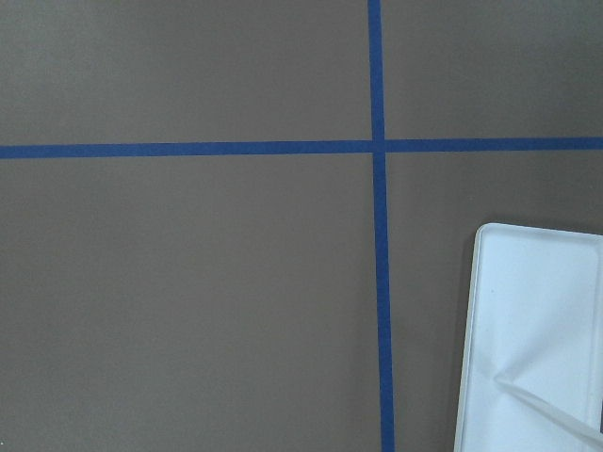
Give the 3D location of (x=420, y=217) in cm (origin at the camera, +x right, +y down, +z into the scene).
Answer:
(9.2, -0.9, 34.0)

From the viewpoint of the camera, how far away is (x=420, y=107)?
13.54 inches

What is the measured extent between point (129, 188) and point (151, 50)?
109 mm

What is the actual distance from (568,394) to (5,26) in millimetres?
520

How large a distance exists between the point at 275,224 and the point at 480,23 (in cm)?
22.8

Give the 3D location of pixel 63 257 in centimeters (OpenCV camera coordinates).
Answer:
(-18.1, 2.2, 33.3)

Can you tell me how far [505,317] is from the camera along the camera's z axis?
33.6 cm

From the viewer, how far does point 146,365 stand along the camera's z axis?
331 millimetres

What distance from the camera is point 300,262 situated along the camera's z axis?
33.7 cm

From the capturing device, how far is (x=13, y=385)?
328 mm

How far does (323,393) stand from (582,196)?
0.254 metres

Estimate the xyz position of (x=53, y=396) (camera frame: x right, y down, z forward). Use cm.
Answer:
(-18.7, 12.7, 32.8)

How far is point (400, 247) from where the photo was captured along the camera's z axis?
1.112 ft

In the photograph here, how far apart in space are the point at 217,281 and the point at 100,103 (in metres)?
0.165

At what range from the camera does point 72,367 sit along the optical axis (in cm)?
32.9

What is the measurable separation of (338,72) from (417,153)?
0.089m

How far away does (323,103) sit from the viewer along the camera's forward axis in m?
0.342

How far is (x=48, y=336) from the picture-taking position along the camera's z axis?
33.0 cm
